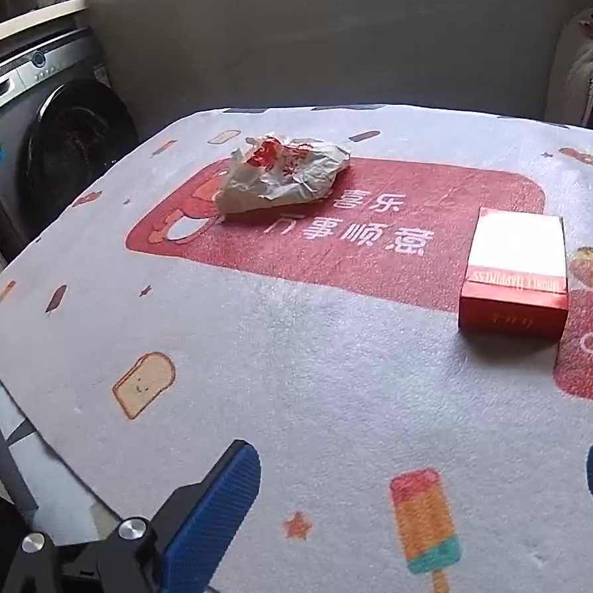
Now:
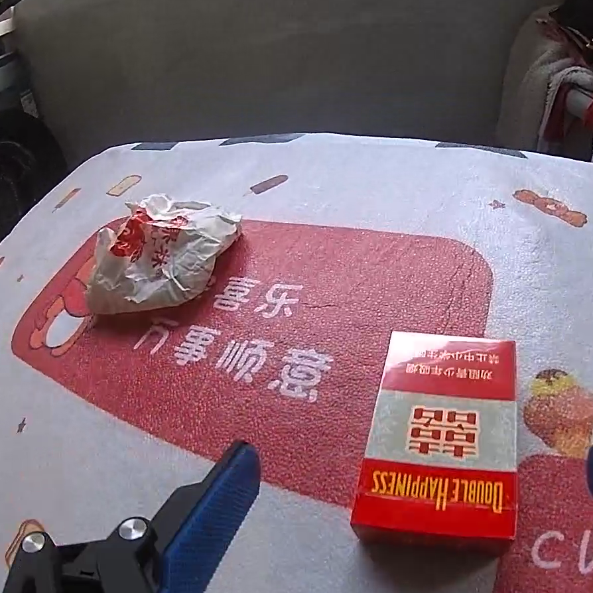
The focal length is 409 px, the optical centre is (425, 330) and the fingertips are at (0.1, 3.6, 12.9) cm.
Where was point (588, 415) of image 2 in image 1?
out of view
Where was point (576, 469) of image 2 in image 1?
out of view
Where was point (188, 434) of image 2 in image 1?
[320, 276]
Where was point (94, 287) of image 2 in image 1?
[227, 190]
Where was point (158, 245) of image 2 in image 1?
[289, 160]
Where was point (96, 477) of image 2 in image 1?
[230, 311]
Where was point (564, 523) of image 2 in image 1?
out of view
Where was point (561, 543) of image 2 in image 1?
out of view
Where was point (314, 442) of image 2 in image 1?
[422, 277]
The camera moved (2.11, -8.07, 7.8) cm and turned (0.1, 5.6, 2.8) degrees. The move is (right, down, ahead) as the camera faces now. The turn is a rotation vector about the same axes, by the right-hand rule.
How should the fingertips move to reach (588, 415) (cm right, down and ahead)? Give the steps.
Same point in image 1: out of view, so can't triangulate
Depth ≈ 17.4 cm
Right of the camera ≈ 7.5 cm
Down from the camera ≈ 3.9 cm
From the fingertips = (right, down, depth) - fingertips = (7.5, 3.9, 17.4) - (0.1, 3.6, 12.9) = (7.4, 0.3, 4.5) cm
Would the fingertips close on that exact spot? no
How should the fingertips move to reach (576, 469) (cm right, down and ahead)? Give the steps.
Same point in image 1: out of view, so can't triangulate
Depth ≈ 15.7 cm
Right of the camera ≈ 6.4 cm
Down from the camera ≈ 5.9 cm
From the fingertips = (right, down, depth) - fingertips = (6.4, 5.9, 15.7) - (0.1, 3.6, 12.9) = (6.3, 2.3, 2.8) cm
Would the fingertips close on that exact spot? no
